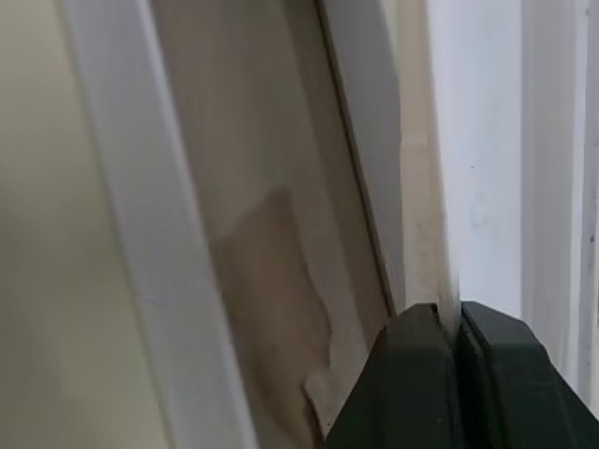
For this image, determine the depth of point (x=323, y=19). 8.8 inches.
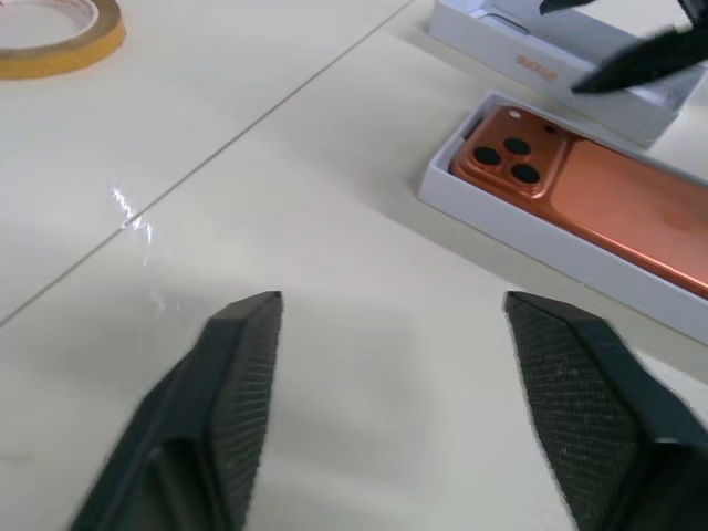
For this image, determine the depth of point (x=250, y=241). 7.3 inches.
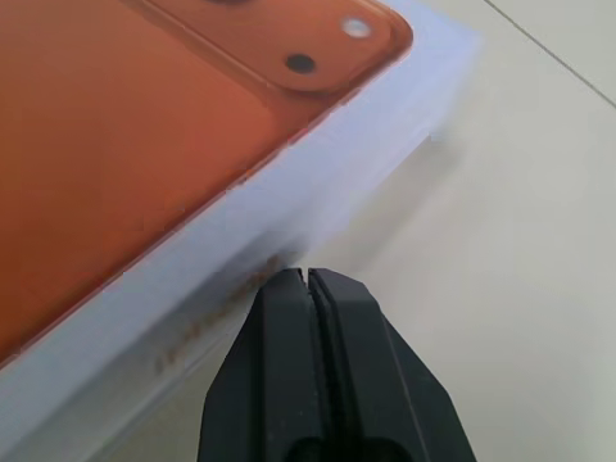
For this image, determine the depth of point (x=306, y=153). 3.8 inches.
